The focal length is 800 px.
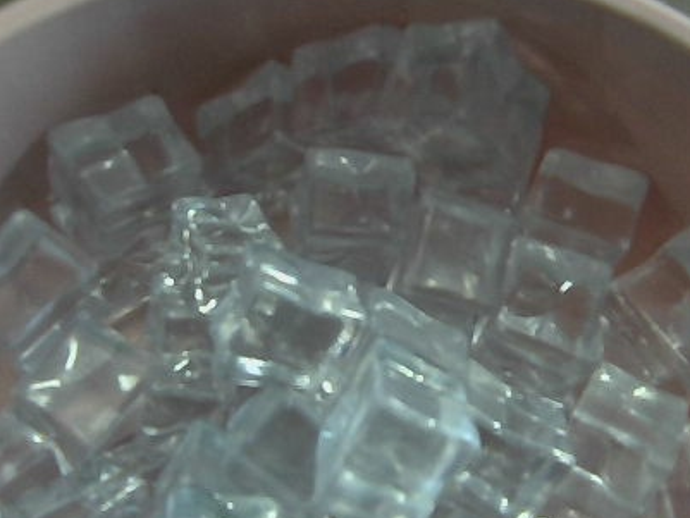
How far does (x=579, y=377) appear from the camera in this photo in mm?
162

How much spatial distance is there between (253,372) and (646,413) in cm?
8.0

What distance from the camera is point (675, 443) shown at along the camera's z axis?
0.531ft

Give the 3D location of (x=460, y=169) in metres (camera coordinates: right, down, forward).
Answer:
(0.022, -0.017, 0.154)

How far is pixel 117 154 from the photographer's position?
0.159m

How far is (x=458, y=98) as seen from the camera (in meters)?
0.144

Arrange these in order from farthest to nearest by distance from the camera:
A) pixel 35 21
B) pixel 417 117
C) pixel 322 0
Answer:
pixel 417 117
pixel 322 0
pixel 35 21

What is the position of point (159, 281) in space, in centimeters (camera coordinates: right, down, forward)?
(-3.9, 0.5, 16.6)

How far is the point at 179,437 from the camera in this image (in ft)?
0.560

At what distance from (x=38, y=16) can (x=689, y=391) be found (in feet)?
0.481

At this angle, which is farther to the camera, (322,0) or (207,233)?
(207,233)

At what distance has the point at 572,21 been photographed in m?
0.115

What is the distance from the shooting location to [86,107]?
0.150 meters

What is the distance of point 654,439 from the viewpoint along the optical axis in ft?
0.531

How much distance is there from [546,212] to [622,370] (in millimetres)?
36

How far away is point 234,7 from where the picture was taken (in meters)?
0.123

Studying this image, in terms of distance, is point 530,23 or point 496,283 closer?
point 530,23

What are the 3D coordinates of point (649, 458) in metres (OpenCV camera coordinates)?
(0.062, 0.040, 0.161)

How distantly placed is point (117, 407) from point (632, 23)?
0.123 m

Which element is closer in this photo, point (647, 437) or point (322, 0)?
point (322, 0)

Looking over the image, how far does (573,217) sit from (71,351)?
0.348 ft

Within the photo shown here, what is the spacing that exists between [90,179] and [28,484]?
6.5cm

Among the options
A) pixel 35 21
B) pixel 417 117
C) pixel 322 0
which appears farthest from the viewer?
pixel 417 117
